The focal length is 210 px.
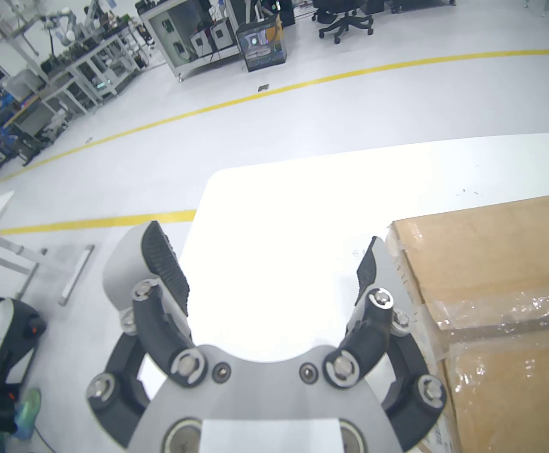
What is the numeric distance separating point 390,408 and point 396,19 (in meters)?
3.470

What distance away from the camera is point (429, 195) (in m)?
0.395

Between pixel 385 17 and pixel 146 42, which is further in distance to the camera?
pixel 146 42

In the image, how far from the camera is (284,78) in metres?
2.026

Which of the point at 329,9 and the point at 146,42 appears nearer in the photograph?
the point at 329,9

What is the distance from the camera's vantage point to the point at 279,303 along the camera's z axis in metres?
0.381

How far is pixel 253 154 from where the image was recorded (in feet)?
5.144

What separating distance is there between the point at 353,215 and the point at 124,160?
97.99 inches

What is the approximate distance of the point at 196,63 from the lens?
2591mm

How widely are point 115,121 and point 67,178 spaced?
1060mm

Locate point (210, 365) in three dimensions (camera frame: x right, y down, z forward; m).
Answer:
(-0.017, 0.042, 0.061)

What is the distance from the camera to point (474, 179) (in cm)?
38.3

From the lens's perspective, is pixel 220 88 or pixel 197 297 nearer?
pixel 197 297

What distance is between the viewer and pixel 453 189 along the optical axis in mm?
386

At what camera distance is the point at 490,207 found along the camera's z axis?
0.200 metres

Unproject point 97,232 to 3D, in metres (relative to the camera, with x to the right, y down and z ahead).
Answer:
(-1.398, 0.032, 1.625)

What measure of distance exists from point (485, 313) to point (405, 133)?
1.472 m

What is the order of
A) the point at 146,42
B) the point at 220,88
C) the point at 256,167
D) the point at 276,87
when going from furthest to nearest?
the point at 146,42 > the point at 220,88 > the point at 276,87 > the point at 256,167

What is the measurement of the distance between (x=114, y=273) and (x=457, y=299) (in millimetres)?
248

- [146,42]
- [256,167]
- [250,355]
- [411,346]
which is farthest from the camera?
[146,42]

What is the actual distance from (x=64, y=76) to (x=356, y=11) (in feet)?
15.505

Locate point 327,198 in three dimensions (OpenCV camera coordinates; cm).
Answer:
(13.6, -6.7, 46.3)

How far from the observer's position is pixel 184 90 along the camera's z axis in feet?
8.559
